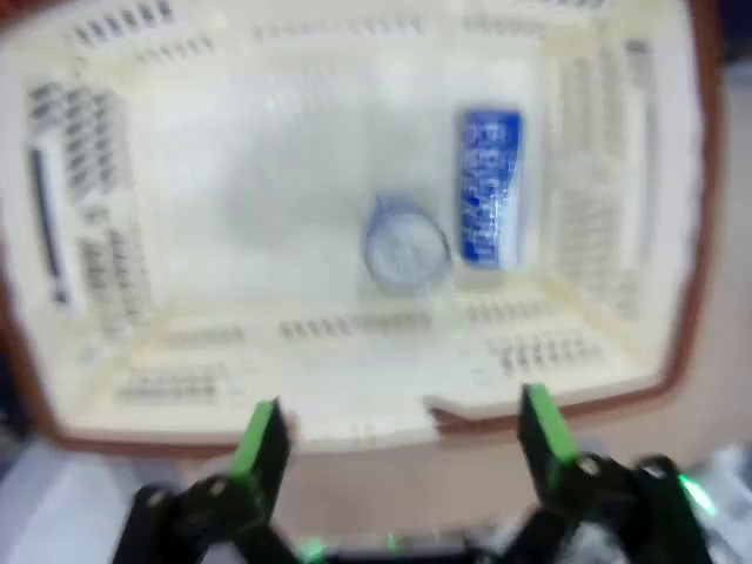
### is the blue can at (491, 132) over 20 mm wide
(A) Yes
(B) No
A

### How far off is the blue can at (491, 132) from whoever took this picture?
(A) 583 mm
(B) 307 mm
B

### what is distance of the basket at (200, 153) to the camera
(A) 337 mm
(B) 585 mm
A

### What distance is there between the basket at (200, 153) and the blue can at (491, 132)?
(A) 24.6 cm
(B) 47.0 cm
A

